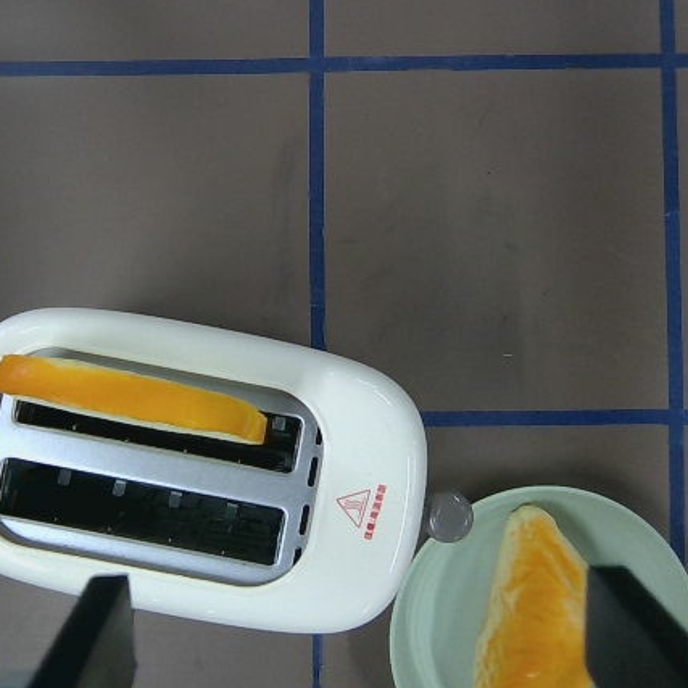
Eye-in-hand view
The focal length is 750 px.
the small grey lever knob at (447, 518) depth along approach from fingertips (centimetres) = 18.8
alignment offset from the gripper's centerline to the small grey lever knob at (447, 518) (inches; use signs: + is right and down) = [+2.2, +2.2]
